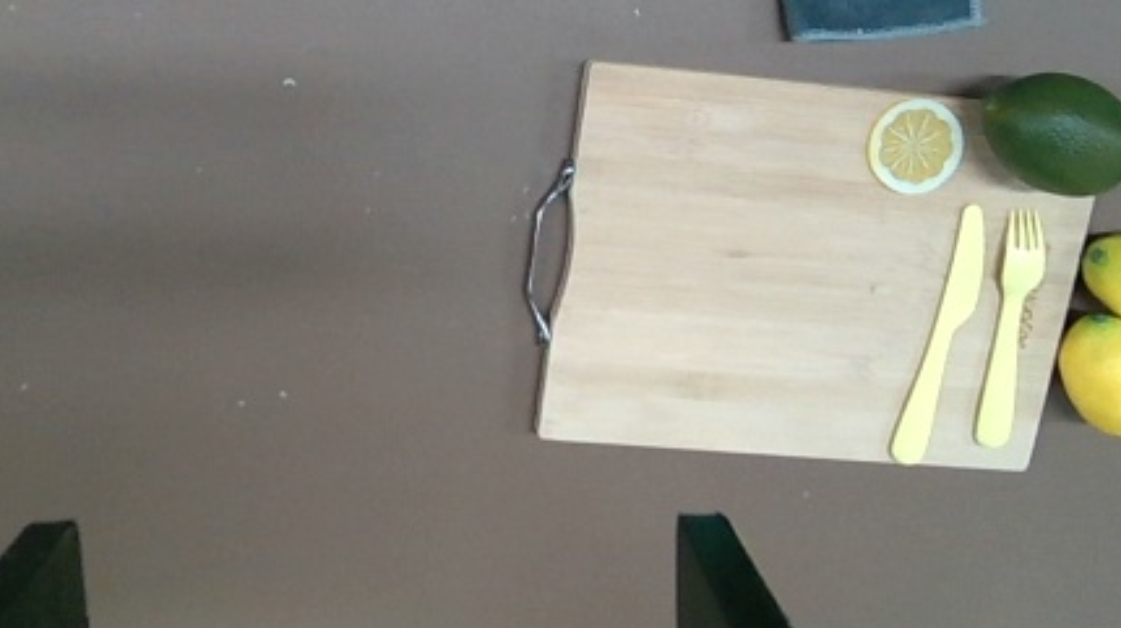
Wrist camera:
How much is the width of the cutting board seen at (x=770, y=269)?

32.8 centimeters

